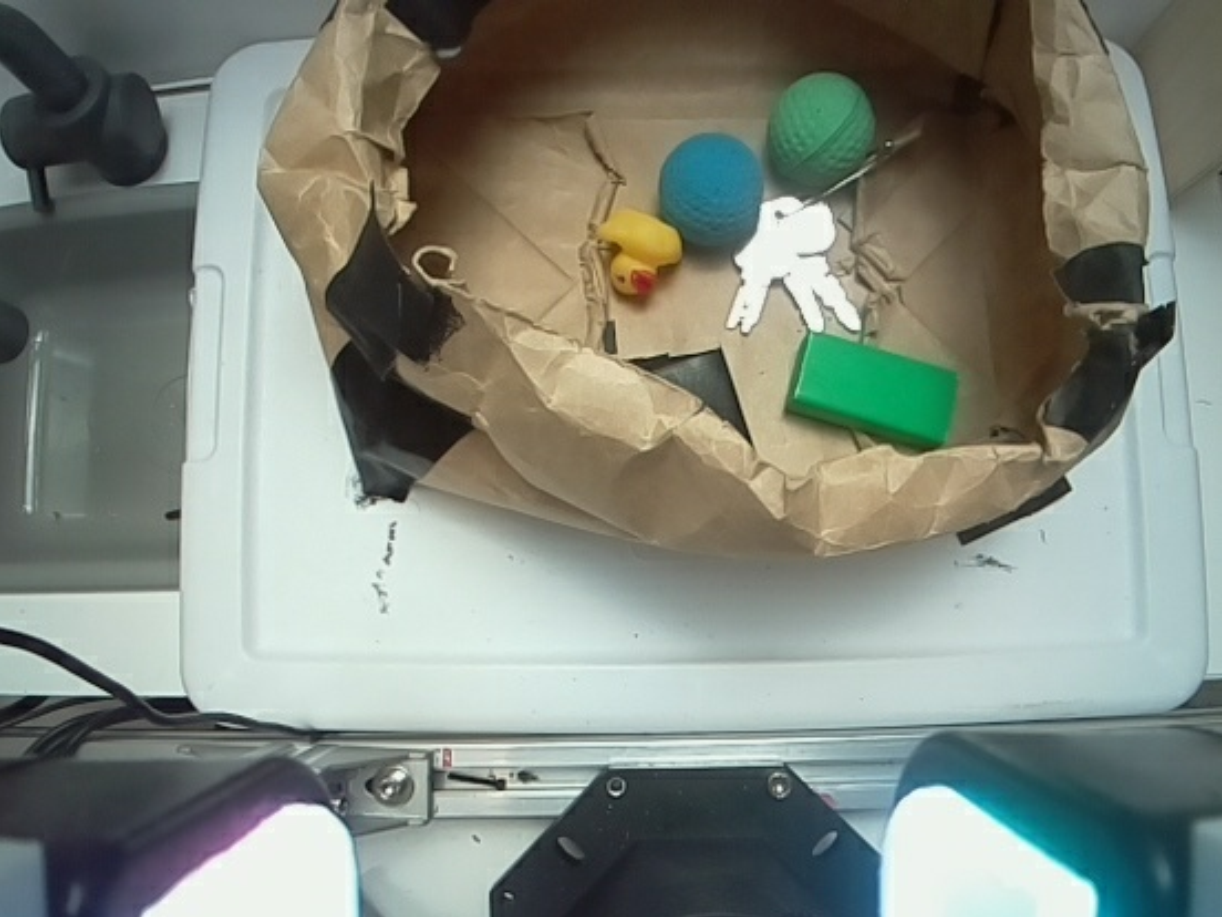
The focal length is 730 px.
gripper aperture needed for the blue ball at 709,182? Round it.
Looks like 4 centimetres.
How wide should I open the fingers to get around the green ball at 822,120? Round it.
I'd say 4 centimetres.
